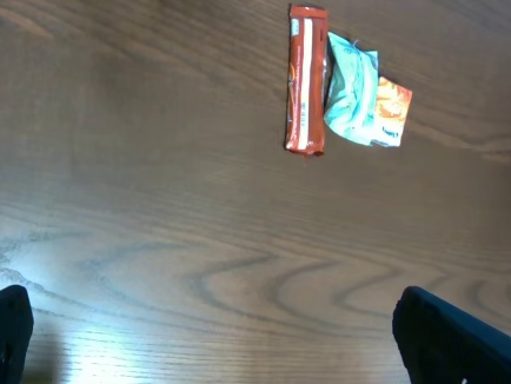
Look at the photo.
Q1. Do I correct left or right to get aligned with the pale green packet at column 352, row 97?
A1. right

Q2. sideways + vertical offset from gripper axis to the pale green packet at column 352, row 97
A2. right by 16.7 centimetres, down by 4.5 centimetres

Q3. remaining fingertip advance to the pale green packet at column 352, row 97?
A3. 37.0 centimetres

